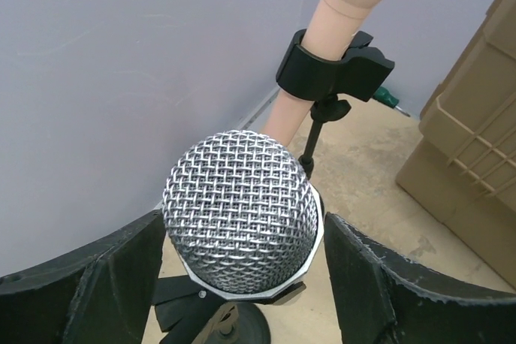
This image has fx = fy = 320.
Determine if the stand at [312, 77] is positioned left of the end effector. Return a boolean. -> False
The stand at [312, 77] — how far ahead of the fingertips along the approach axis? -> 137 mm
